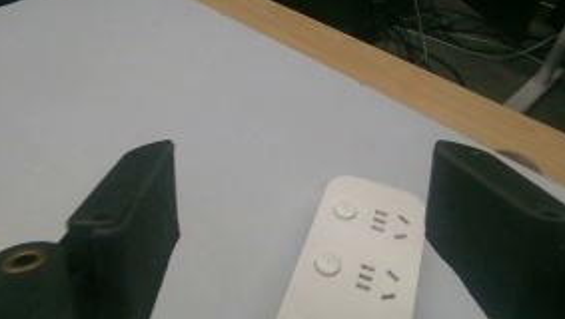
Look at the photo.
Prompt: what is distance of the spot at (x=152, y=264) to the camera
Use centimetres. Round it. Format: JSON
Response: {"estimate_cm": 8}

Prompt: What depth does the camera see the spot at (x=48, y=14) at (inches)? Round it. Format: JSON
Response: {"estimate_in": 19}

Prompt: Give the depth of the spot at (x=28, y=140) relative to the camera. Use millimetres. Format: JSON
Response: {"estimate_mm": 347}

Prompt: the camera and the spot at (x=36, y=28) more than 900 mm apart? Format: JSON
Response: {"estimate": false}

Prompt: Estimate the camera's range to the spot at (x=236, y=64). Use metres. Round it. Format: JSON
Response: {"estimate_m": 0.45}

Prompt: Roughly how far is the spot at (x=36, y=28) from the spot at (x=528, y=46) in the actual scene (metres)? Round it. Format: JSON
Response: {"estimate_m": 2.03}

